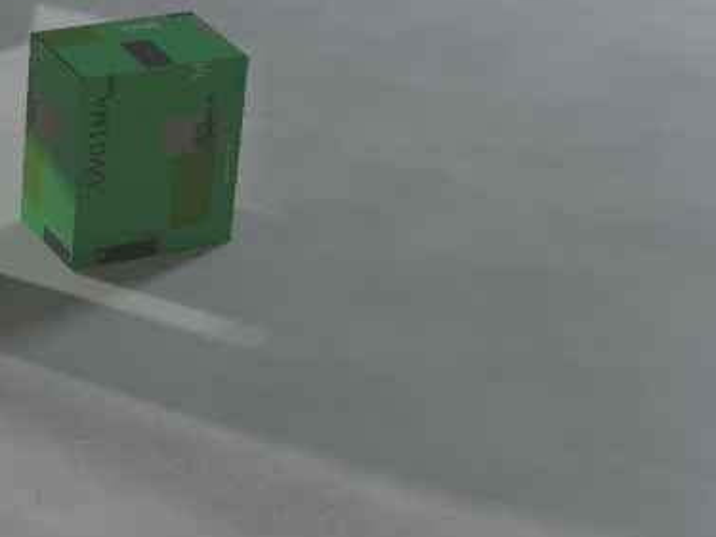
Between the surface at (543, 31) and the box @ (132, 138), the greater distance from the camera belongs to the surface at (543, 31).
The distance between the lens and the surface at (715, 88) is 102 centimetres.
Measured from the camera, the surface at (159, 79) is 80 centimetres away.
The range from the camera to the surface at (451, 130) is 96 centimetres.
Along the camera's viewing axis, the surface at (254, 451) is 74 centimetres out.
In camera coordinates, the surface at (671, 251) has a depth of 89 centimetres.
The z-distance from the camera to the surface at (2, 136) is 91 centimetres.
